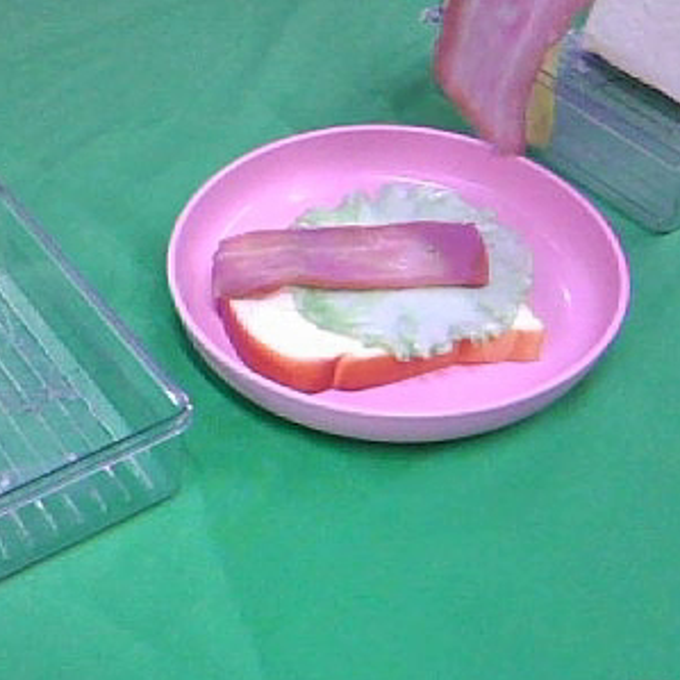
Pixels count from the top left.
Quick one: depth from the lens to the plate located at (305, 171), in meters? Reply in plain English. The camera is separated from the plate located at (305, 171) by 0.582 meters.
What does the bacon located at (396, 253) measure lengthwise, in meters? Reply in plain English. Physically, the bacon located at (396, 253) is about 0.125 meters in length.
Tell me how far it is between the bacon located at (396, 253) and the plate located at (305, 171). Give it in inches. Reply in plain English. A straight line from the bacon located at (396, 253) to the plate located at (305, 171) would be 3.7 inches long.
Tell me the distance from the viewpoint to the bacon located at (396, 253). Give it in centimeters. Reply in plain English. From the lens, the bacon located at (396, 253) is about 51.7 centimeters away.
